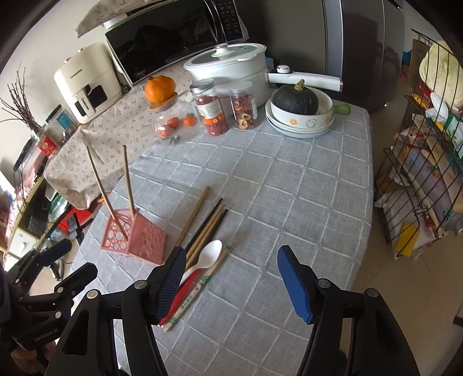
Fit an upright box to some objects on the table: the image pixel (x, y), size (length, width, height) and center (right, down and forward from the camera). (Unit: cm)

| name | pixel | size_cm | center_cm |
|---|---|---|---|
| pink plastic basket | [146, 241] | [8.4, 7.5, 9.9] | [-17.2, 8.9, 27.7] |

